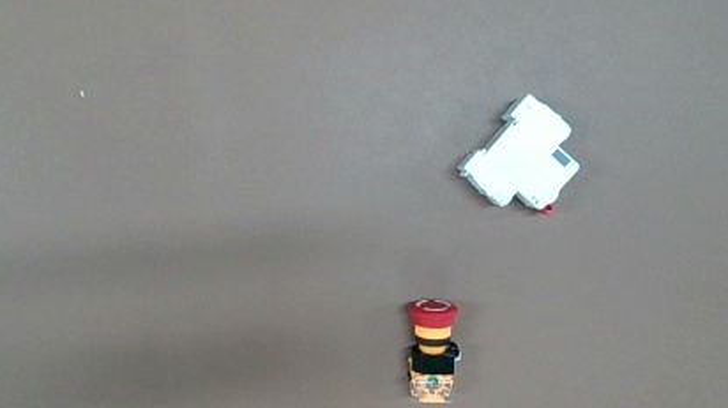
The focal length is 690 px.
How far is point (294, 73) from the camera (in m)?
0.538
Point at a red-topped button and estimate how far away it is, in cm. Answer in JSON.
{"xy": [430, 313], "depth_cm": 52.9}
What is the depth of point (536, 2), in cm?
52.8
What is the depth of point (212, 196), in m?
0.551
